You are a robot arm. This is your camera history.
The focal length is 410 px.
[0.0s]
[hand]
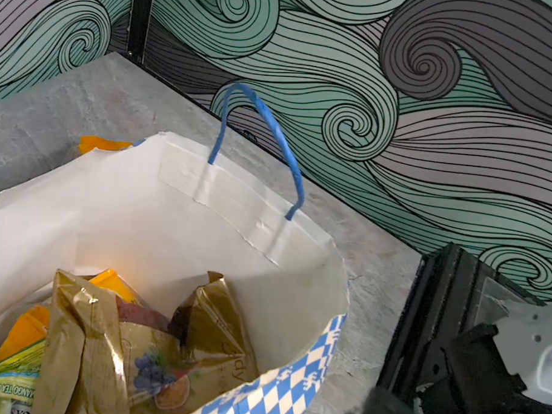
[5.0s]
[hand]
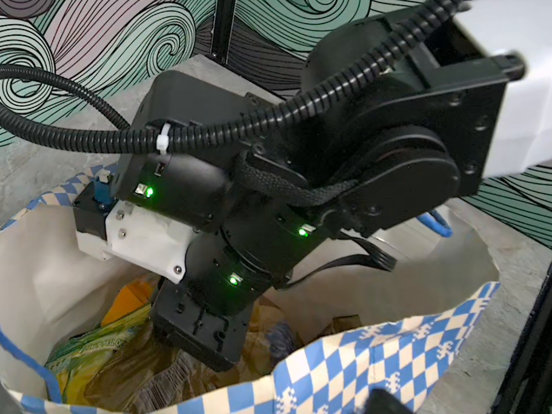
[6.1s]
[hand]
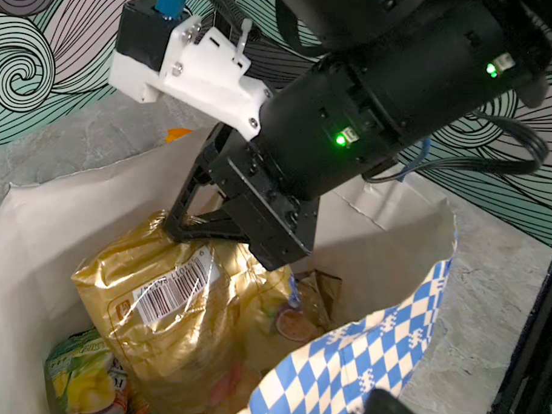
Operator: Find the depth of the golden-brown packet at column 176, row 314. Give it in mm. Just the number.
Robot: 269
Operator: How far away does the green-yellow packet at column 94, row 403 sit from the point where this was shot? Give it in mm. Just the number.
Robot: 320
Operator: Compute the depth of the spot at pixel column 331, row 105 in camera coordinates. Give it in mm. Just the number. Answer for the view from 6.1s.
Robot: 196
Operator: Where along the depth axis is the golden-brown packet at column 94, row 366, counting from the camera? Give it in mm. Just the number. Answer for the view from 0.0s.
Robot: 274
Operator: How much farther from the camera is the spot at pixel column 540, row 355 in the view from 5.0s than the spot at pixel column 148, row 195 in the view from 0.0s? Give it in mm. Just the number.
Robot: 246
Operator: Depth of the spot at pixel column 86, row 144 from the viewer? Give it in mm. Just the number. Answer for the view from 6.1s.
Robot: 640
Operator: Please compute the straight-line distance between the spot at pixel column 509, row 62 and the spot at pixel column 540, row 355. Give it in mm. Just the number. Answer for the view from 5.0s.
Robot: 515
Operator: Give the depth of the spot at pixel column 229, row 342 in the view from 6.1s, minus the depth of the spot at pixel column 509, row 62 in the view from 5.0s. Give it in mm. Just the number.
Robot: 127
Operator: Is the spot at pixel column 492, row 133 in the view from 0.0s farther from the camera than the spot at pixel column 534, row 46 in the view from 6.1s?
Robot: Yep
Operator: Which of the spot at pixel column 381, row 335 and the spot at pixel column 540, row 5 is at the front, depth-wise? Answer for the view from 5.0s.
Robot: spot at pixel column 540, row 5
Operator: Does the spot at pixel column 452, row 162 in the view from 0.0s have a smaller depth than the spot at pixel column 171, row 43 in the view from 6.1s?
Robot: Nope
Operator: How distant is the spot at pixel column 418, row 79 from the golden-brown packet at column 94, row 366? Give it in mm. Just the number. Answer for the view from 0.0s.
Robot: 616
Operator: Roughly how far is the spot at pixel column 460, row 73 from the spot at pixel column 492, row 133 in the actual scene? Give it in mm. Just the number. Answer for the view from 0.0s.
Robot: 96
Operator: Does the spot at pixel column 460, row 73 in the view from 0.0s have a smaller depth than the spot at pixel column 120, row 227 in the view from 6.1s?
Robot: Nope
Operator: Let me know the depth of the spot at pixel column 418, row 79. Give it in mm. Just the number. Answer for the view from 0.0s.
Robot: 700
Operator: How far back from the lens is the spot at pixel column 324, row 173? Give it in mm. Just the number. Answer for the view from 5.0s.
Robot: 193
